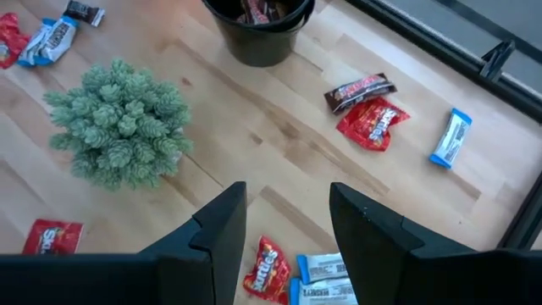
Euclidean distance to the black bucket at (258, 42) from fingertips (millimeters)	283
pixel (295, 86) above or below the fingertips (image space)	above
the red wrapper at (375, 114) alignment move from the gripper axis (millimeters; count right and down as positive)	(138, 33)
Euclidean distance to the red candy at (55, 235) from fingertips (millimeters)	397
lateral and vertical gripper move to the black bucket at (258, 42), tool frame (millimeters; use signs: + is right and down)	(-25, -61)
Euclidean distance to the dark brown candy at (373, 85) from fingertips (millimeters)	327
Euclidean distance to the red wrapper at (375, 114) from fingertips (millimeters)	319
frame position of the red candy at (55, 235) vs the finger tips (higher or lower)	lower
